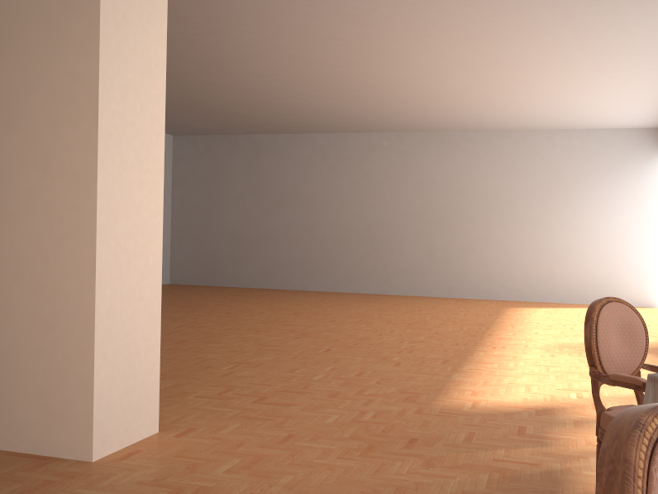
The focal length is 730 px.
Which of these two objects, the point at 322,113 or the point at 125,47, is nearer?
the point at 125,47

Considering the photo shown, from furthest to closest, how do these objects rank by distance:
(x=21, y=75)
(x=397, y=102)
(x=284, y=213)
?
(x=284, y=213) → (x=397, y=102) → (x=21, y=75)

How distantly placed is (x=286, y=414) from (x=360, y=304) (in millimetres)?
9986

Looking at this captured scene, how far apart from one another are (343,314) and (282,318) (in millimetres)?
1525

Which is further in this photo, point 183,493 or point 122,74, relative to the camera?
point 122,74

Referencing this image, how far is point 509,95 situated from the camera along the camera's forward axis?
13.6 meters

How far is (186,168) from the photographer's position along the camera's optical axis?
64.9ft

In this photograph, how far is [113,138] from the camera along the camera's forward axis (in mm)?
3795

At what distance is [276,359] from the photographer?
7.21 m

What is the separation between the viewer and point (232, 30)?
1000cm

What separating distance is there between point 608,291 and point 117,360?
48.7ft

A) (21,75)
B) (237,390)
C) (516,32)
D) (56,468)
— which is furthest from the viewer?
(516,32)

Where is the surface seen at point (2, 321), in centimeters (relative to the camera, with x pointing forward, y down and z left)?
(383, 39, 172)

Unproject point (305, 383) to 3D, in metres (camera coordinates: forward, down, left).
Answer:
(5.99, 1.12, 0.19)

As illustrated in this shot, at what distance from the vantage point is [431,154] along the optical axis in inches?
704

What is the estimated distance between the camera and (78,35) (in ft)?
12.1

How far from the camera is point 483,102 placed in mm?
14235

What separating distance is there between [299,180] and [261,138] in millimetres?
1528

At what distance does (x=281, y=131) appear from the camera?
735 inches

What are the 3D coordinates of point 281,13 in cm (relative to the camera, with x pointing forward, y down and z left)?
(924, -289, 59)

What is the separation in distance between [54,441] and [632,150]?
15589mm

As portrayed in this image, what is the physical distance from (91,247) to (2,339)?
2.40ft
